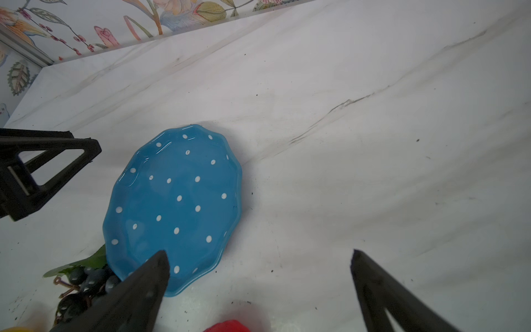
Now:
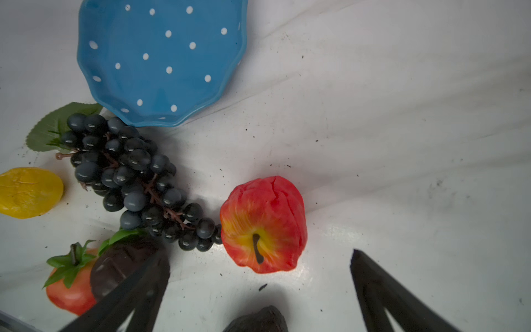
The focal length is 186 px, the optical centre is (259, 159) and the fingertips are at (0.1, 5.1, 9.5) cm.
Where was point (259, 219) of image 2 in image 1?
out of view
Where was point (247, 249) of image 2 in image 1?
out of view
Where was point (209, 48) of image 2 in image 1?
[211, 210]
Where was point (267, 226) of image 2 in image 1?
out of view
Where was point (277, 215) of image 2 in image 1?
out of view
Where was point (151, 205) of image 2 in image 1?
out of view
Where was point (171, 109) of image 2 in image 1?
[174, 271]
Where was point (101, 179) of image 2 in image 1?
out of view
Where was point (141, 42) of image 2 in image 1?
[157, 206]
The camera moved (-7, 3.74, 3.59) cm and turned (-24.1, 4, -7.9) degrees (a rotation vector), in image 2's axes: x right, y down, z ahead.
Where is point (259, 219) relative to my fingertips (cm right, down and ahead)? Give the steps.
In image 1: out of view, so can't triangulate
Depth by eye ≈ 12.7 cm
Right of the camera ≈ 0.0 cm
Down from the camera ≈ 3.8 cm
Offset = (right, down, depth) − fingertips = (0.0, 3.8, 12.7) − (0.1, 5.1, 9.5) = (-0.1, -1.3, 3.2) cm
Would closing now pinch that exact spot? no
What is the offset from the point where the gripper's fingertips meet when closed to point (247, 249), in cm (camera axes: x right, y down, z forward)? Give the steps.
In image 1: out of view, so can't triangulate
Depth by eye ≈ 13.1 cm
Right of the camera ≈ -0.9 cm
Down from the camera ≈ 5.9 cm
Offset = (right, down, depth) − fingertips = (-0.9, 5.9, 13.1) − (0.1, 5.1, 9.5) = (-1.0, 0.8, 3.6) cm
Would closing now pinch that exact spot? no
